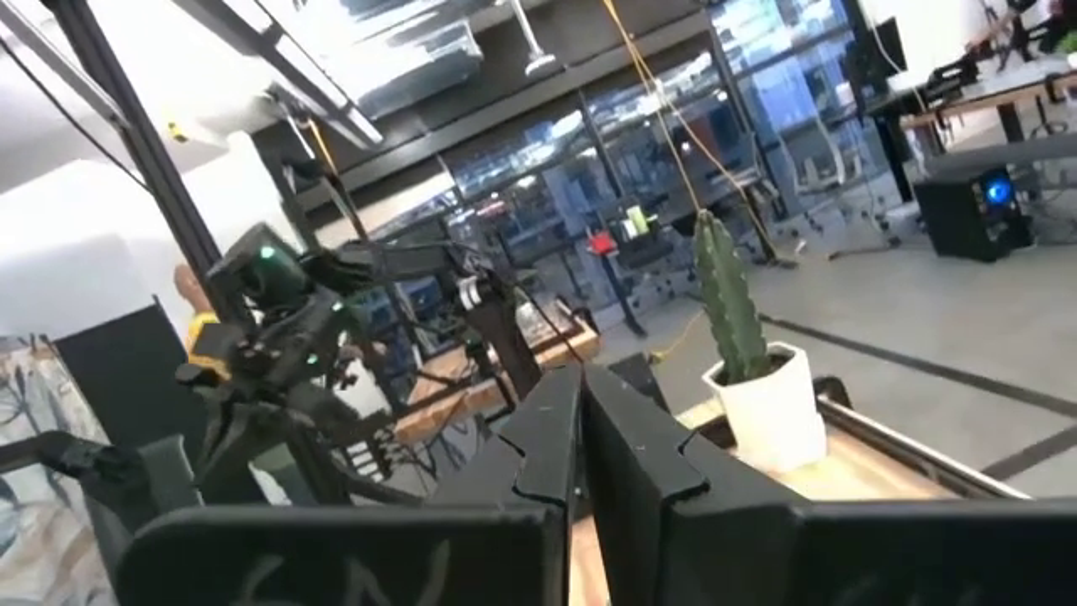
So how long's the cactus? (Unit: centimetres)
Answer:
24.0 cm
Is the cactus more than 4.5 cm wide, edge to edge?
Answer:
yes
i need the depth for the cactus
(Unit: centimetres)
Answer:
72.9 cm
